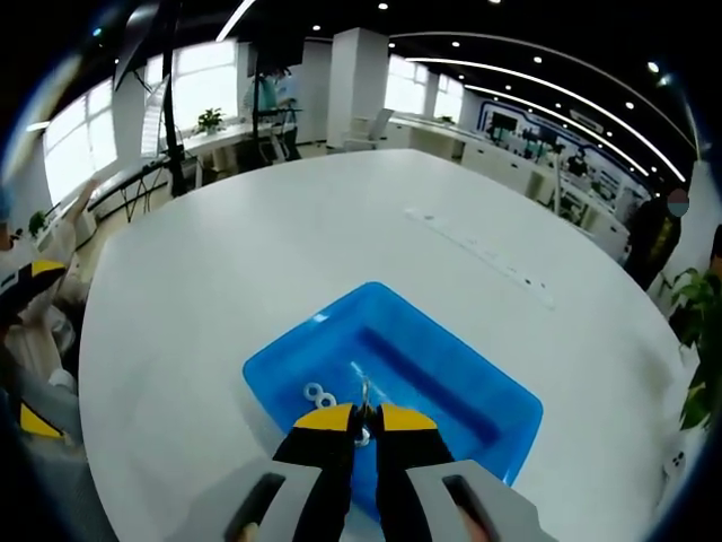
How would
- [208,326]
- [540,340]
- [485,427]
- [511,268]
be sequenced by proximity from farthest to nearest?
[511,268]
[540,340]
[208,326]
[485,427]

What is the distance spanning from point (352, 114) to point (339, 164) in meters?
3.53

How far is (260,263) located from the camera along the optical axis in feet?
0.91

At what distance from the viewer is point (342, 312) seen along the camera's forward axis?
0.17m

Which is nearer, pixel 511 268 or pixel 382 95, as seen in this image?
pixel 511 268

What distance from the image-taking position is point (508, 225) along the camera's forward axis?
43.7 cm

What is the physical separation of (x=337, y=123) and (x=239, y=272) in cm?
403.0

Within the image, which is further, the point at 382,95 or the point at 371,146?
the point at 382,95

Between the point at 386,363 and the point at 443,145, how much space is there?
3667mm

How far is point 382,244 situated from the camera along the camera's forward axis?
0.33 m

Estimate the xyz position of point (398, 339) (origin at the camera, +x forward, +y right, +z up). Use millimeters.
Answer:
(191, 28, -42)

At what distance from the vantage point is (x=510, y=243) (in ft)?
1.24

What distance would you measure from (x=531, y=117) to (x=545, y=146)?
33.83 inches

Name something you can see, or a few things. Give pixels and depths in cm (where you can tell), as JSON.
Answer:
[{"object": "tweezers", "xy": [363, 393]}, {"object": "container", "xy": [463, 347], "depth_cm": 15.0}]

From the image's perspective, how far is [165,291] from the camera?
225 mm

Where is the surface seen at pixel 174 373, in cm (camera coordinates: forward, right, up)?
(15.8, -17.5, -7.8)

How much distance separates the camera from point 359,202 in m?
0.42

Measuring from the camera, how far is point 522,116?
3.23m
